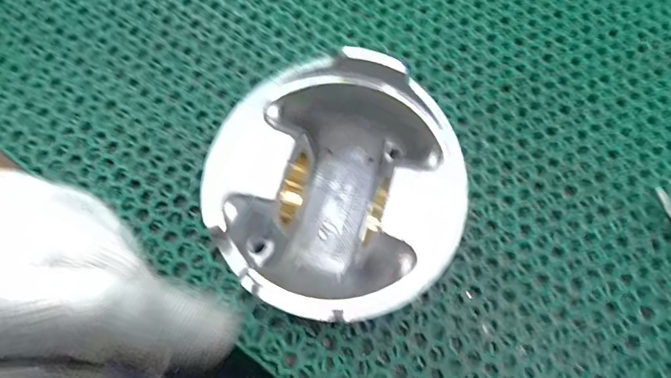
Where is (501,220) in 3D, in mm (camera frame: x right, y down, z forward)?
(105, 20, 268)

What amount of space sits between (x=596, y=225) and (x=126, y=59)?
1.091 feet

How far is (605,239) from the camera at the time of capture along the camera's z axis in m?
0.27

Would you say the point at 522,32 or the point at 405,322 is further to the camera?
the point at 522,32

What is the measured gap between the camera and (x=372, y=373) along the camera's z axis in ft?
0.79

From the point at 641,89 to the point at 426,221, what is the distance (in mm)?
233

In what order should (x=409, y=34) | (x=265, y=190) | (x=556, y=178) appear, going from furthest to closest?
(x=409, y=34) → (x=556, y=178) → (x=265, y=190)

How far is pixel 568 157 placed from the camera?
28.3cm

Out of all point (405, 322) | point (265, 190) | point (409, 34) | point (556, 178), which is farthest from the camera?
point (409, 34)

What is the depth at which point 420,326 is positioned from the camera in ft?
0.81

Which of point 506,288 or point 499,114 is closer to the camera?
point 506,288

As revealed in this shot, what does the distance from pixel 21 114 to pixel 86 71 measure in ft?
0.16

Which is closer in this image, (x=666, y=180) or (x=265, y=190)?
(x=265, y=190)

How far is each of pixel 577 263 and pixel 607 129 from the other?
98 mm

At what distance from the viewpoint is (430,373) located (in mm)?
240

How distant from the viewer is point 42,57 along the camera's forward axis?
0.29m

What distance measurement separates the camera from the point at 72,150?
0.27 meters

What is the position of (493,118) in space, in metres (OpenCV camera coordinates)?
(0.108, -0.048, 0.290)

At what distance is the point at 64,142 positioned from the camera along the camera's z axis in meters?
0.27

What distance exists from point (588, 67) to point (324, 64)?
221mm

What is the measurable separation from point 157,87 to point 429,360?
0.25 m

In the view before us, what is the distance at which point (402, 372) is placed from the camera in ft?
0.79

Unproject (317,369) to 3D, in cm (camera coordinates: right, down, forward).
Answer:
(-1.0, 10.2, 23.9)
